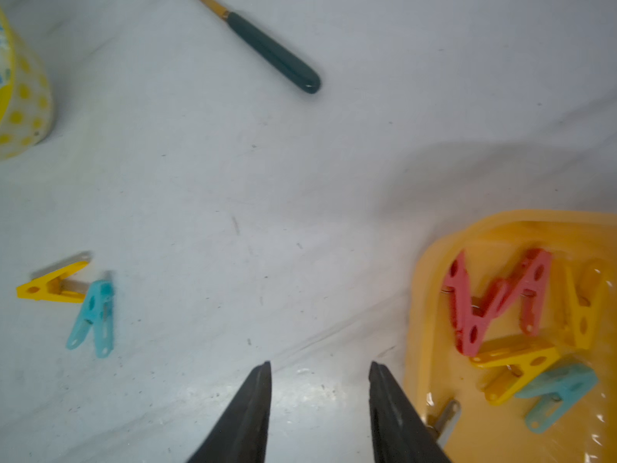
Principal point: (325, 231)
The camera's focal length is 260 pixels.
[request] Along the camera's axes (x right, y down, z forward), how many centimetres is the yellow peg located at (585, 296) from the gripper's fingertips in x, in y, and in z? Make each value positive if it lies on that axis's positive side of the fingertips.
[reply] (18.8, -0.7, 8.9)
